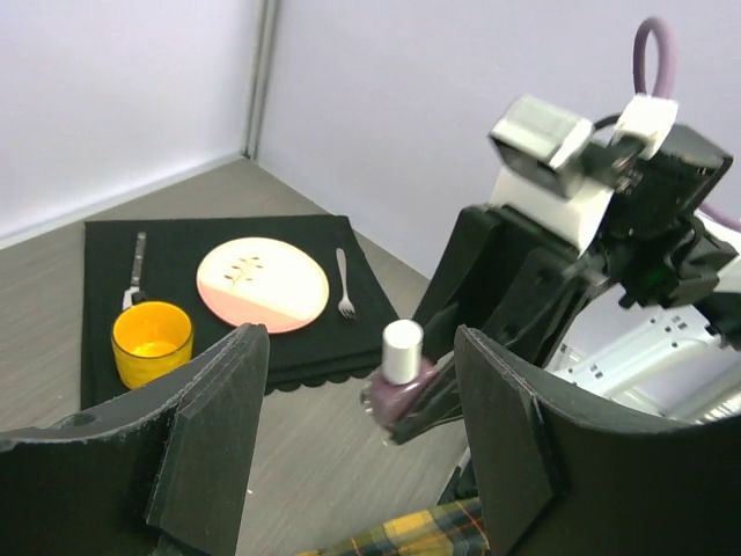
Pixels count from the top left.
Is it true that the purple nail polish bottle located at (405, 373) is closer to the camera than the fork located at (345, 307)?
yes

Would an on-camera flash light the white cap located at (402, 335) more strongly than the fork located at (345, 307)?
yes

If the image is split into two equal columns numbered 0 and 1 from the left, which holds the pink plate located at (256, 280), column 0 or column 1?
column 0

